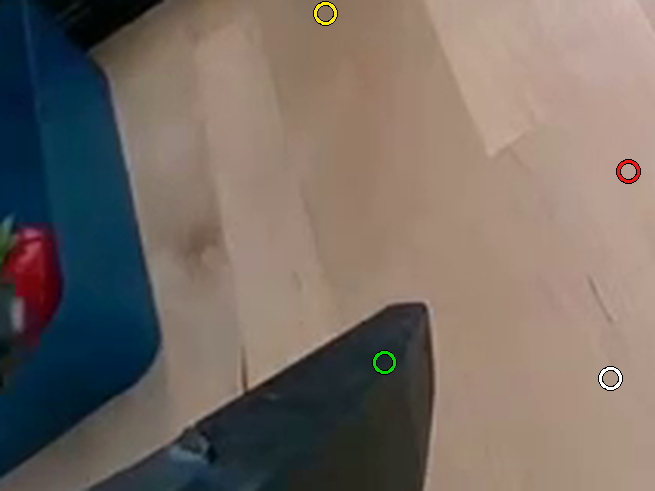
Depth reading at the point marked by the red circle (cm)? Roughly 40.5 cm from the viewpoint.
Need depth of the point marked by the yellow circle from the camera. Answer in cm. Depth: 56.9 cm.
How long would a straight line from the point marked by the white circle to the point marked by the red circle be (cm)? Just about 9.0 cm.
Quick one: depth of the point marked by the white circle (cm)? Looks like 37.2 cm.
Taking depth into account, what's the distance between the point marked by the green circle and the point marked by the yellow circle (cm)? Roughly 49.8 cm.
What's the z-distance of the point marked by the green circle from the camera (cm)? About 9.2 cm from the camera.
